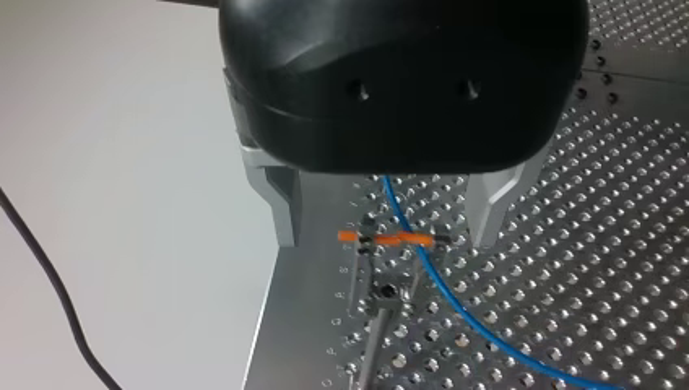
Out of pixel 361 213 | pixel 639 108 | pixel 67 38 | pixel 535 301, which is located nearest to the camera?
pixel 535 301

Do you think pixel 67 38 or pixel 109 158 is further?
pixel 67 38

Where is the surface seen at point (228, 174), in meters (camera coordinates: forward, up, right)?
(0.437, 0.032, -0.108)

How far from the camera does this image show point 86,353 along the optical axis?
27.6 centimetres

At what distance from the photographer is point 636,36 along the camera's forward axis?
561 millimetres

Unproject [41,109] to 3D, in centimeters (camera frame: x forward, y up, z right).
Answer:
(47.7, 9.7, -29.7)

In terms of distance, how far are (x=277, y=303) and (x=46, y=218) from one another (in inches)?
8.30

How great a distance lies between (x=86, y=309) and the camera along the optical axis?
34.4 cm

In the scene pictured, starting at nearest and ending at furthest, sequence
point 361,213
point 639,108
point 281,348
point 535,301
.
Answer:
point 281,348
point 535,301
point 361,213
point 639,108

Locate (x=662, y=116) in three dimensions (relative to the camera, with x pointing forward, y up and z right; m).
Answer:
(0.478, 0.091, 0.302)

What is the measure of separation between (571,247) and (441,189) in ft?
0.35

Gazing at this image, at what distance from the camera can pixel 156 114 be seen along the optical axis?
19.04 inches

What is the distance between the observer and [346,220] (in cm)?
37.9

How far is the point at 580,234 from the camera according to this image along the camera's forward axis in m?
0.38

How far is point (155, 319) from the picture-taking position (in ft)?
1.12

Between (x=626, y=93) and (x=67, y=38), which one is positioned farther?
(x=67, y=38)

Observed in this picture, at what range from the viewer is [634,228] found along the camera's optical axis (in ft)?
1.29

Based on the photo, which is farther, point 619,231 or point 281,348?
point 619,231

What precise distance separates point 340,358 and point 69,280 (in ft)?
0.68

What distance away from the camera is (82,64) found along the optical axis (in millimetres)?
525

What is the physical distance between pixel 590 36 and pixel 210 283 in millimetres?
488

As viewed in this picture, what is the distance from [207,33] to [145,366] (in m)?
0.40

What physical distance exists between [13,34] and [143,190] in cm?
29.2
